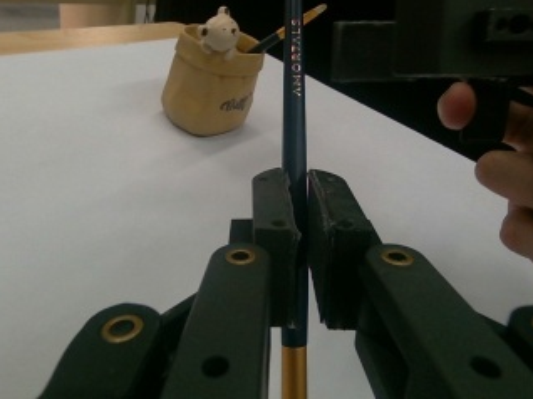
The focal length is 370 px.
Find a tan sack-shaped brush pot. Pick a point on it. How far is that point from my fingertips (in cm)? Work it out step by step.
Where the fingertips would meet: at (292, 204), depth ≈ 11.2 cm
Tan sack-shaped brush pot: at (206, 98), depth ≈ 30.5 cm
Ahead = object depth - fingertip depth = 30.5 - 11.2 = 19.3 cm
Right of the fingertips ≈ -5.4 cm
Down from the fingertips ≈ -8.6 cm
Distance = √(ahead² + right² + down²) = √(19.3² + (-5.4)² + (-8.6)²) = 21.8 cm
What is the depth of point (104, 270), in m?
0.20
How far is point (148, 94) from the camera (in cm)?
36.1
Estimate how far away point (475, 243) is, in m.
0.32
